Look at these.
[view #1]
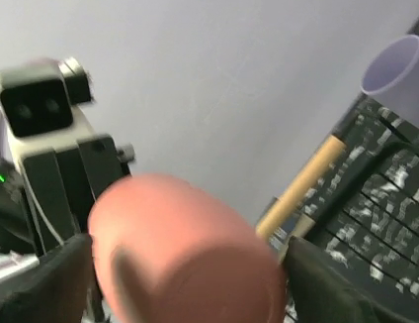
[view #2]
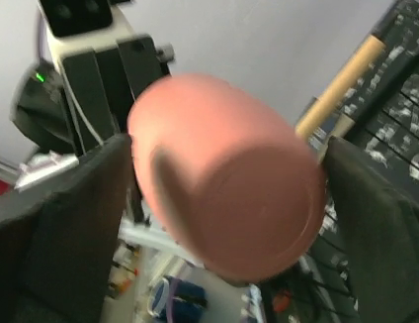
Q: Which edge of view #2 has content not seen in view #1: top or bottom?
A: bottom
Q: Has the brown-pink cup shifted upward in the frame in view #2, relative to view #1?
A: yes
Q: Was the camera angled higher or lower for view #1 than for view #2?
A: higher
